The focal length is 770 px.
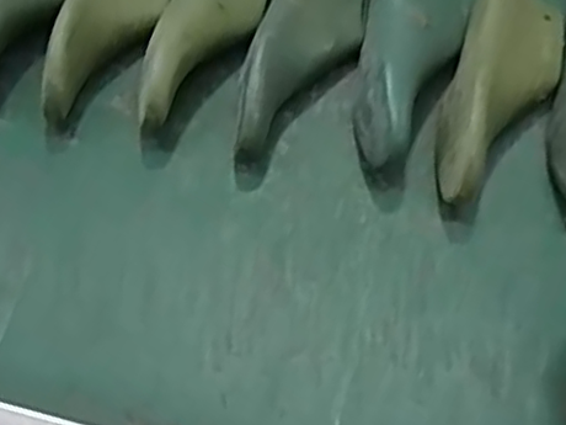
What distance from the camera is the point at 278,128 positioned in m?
0.77

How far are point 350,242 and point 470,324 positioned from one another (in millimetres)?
127

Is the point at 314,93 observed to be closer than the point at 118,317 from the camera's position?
No

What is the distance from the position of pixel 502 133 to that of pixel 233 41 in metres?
0.28

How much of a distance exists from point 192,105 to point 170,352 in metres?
0.26

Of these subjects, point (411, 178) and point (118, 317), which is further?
point (411, 178)

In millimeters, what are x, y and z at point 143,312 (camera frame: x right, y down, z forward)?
(-123, 87, 672)

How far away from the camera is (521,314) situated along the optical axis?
691 mm

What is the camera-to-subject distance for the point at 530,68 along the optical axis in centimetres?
72.7

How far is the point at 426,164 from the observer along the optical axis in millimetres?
751

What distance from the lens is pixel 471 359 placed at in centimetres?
67.7

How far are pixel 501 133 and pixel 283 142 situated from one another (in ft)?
0.69

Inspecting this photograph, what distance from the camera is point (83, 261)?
27.11 inches

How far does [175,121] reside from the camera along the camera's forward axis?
770 mm

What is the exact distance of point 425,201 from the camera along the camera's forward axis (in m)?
0.74

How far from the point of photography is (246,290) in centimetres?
68.5

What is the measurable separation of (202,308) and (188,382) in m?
0.06

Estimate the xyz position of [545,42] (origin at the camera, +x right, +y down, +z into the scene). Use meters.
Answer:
(0.252, -0.164, 0.745)

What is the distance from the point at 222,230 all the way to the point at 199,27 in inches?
8.01

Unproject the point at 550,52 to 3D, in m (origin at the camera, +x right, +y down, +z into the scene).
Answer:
(0.257, -0.154, 0.747)
